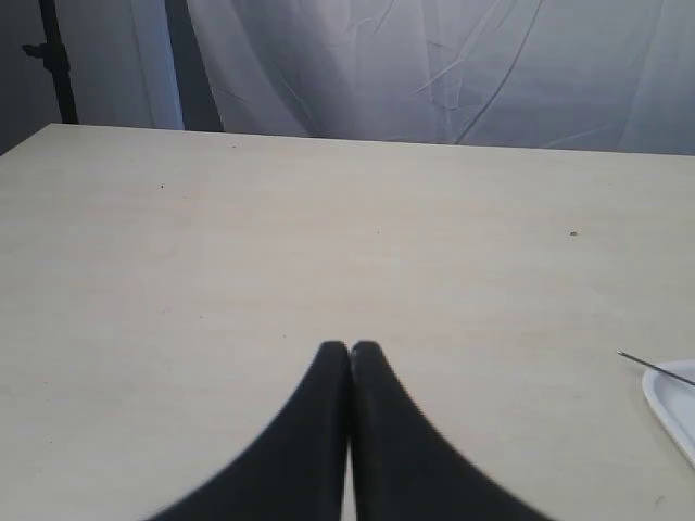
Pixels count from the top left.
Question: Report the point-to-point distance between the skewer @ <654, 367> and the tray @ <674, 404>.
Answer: around 2.5cm

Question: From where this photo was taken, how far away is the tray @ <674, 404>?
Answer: around 33.4cm

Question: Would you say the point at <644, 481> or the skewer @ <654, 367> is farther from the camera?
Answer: the skewer @ <654, 367>

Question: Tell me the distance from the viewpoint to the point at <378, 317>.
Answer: around 38.8cm

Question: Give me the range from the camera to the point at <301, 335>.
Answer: around 36.9cm

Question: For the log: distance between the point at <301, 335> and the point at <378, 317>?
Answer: around 5.9cm

